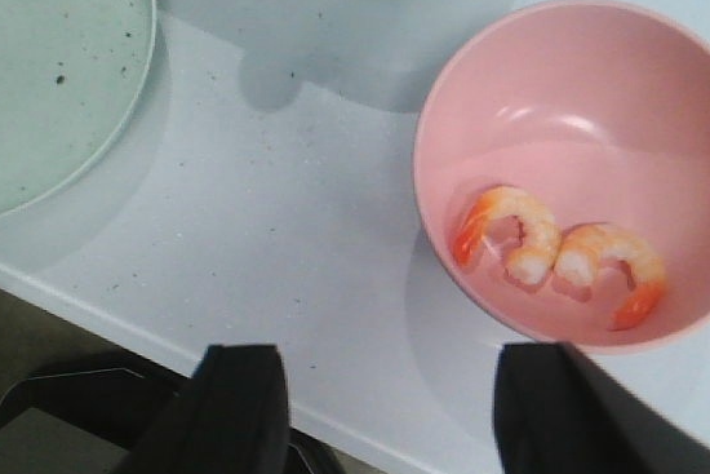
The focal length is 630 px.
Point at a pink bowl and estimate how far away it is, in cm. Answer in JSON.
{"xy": [590, 105], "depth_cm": 28.4}
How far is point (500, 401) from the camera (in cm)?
10.7
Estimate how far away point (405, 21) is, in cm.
30.8
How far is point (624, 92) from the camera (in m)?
0.273
